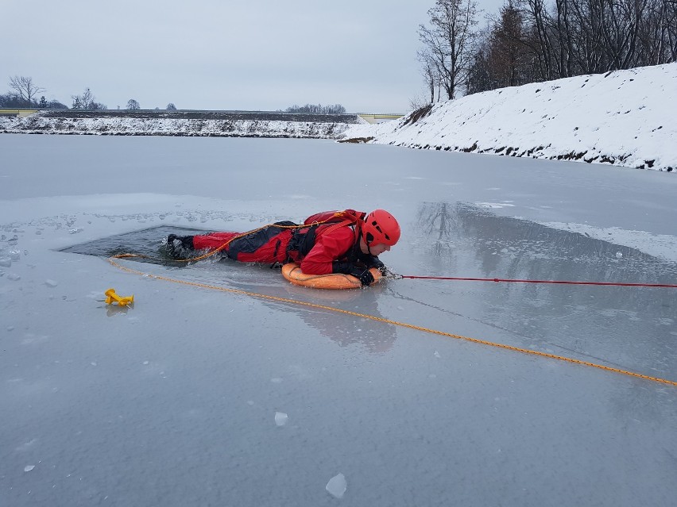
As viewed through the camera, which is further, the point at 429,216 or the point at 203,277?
the point at 429,216

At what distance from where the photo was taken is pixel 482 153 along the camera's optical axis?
17812 millimetres

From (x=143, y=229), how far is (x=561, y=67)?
91.9ft

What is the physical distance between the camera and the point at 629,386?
2.13m

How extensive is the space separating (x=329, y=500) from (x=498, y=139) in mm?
18337

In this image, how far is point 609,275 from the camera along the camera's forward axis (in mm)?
3889

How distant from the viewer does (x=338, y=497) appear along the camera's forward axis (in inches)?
56.2

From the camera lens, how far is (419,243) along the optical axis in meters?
4.90

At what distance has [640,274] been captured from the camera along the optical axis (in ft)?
12.9

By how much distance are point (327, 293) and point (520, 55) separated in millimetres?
35689

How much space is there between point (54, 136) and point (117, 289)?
37.4 meters

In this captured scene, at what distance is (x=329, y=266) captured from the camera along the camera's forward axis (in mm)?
3664

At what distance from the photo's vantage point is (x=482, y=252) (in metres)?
4.54

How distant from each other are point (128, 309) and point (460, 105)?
24901 mm

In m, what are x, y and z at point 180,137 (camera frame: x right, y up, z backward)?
(-12.29, 9.04, -36.56)

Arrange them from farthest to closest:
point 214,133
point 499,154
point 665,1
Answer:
point 214,133
point 665,1
point 499,154

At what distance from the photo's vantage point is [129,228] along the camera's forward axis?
210 inches

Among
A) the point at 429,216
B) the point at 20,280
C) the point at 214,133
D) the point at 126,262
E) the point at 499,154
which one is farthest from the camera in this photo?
the point at 214,133

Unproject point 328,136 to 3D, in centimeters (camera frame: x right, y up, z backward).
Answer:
(-89, 1042, -4188)

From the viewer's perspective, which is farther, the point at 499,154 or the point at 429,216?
the point at 499,154

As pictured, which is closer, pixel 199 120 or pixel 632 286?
pixel 632 286

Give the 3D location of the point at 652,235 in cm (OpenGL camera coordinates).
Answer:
(352, 20, -526)

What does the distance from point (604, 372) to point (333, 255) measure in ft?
6.72
